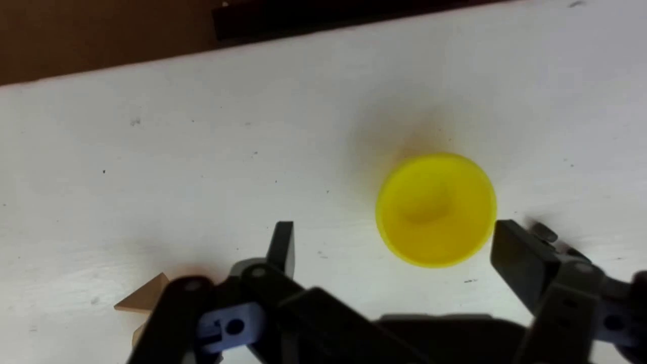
the point at (x=617, y=261) range from camera: 8 in
distance from camera to the white table seen at (x=167, y=152): 9 in
depth reading for the point at (x=466, y=183): 7 in
Euclidean the white table seen at (x=167, y=152)–the point at (x=605, y=91): 10 in
the point at (x=255, y=102) distance from viewpoint: 8 in
